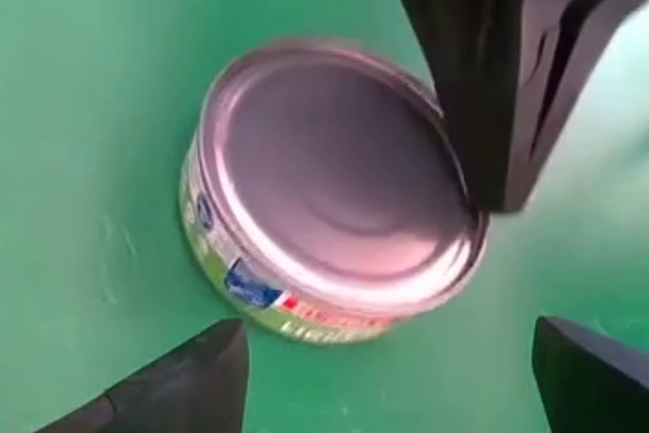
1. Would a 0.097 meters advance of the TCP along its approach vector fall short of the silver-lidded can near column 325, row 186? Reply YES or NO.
NO
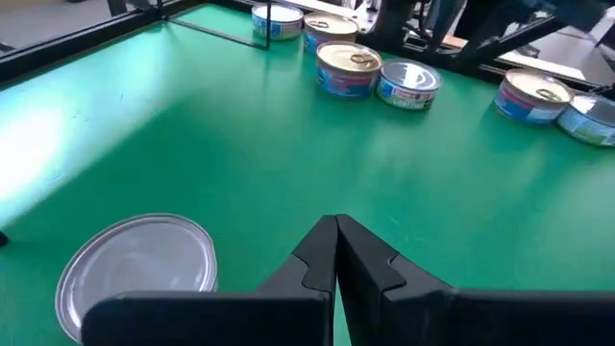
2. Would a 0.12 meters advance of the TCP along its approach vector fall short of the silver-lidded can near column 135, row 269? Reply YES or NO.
NO
